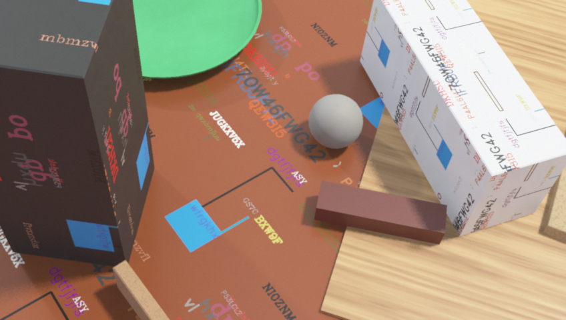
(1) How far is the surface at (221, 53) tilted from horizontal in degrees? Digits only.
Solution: 22
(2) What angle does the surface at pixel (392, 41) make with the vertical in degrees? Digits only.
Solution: 0
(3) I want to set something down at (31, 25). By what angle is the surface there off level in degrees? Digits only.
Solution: 0
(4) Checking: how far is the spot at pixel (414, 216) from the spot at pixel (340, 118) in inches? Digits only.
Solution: 3.4
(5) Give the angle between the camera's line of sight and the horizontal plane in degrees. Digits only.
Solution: 55
